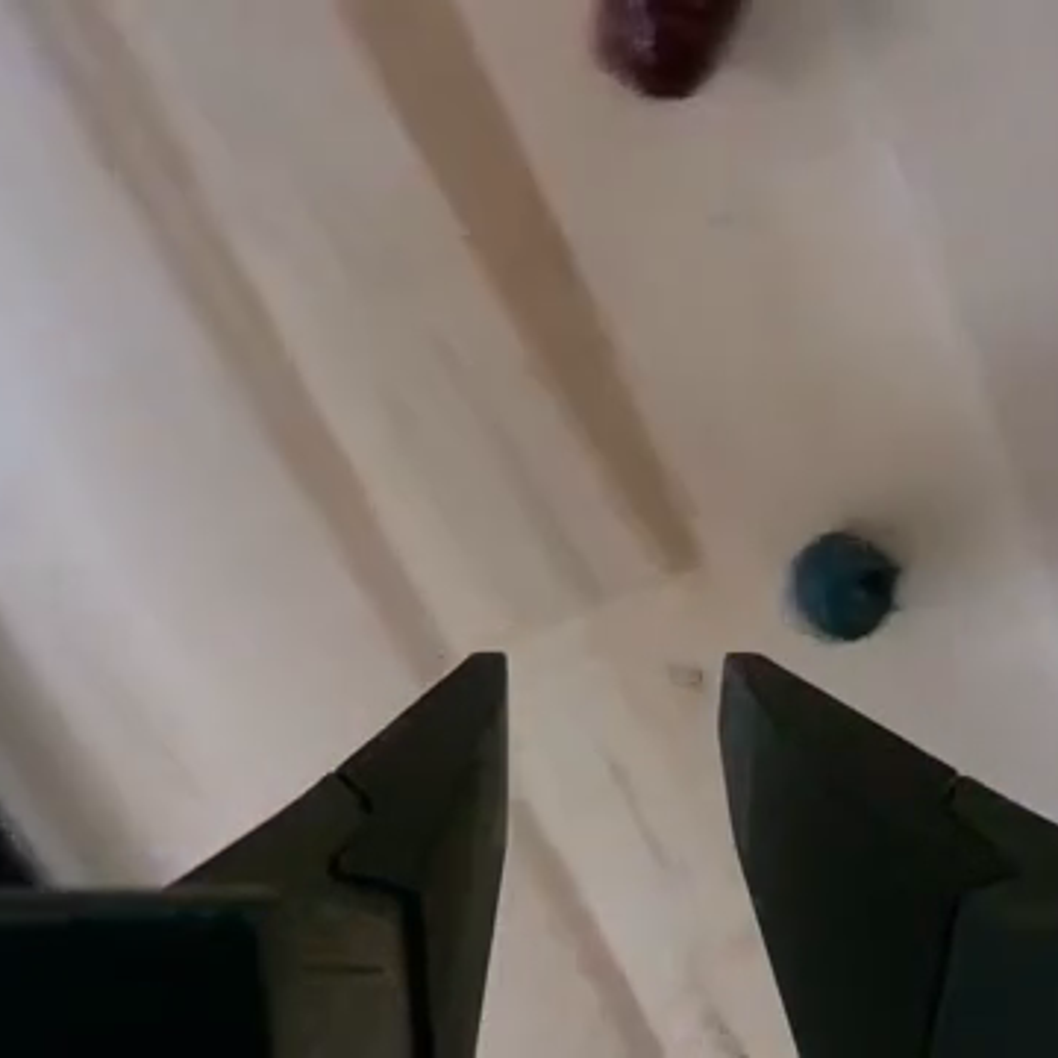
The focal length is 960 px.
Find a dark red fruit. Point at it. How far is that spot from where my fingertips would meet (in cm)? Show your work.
Where the fingertips would meet: at (632, 704), depth ~ 11.0 cm
Dark red fruit: at (639, 45), depth ~ 10.7 cm
Ahead = object depth - fingertip depth = 10.7 - 11.0 = -0.3 cm
Right of the fingertips ~ 0.1 cm
Down from the fingertips ~ -7.5 cm
Straight-line distance = sqrt(ahead**2 + right**2 + down**2) = sqrt((-0.3)**2 + 0.1**2 + (-7.5)**2) = 7.5 cm
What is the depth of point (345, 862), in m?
0.06
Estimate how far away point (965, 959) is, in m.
0.06
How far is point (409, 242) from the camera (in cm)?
13.3
